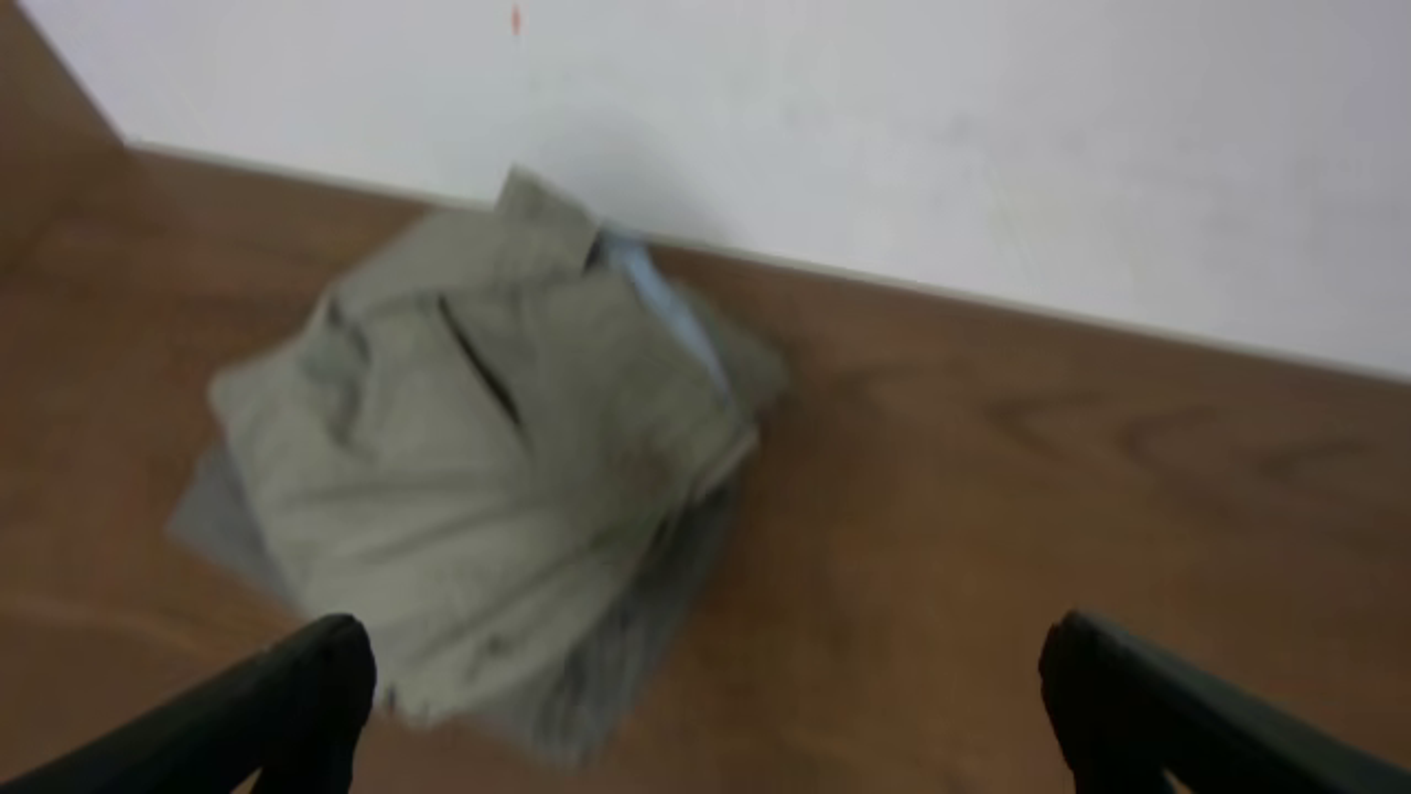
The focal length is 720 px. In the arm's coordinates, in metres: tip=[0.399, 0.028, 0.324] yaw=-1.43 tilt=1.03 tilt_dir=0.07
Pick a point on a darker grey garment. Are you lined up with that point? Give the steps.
Darker grey garment: pixel (556, 715)
Where the gripper would land, going straight down: below the image
Offset right in the image ~ -0.044 m
Offset up in the image ~ 0.036 m
Image right, in the arm's axes = (cos(yaw), sin(yaw)) = (cos(-1.43), sin(-1.43)) = (0.140, -0.990)
Image up, in the arm's axes = (-sin(yaw), cos(yaw)) = (0.990, 0.140)
Move = offset right * image right + offset up * image up = -0.044 * (0.140, -0.990) + 0.036 * (0.990, 0.140) = (0.029, 0.049) m
Goal = tip + move = (0.399, 0.028) + (0.029, 0.049) = (0.428, 0.077) m
Length of the move = sqrt(0.029**2 + 0.049**2) = 0.057 m
Lined up (within 0.02 m)? 0.057 >= 0.02, so no
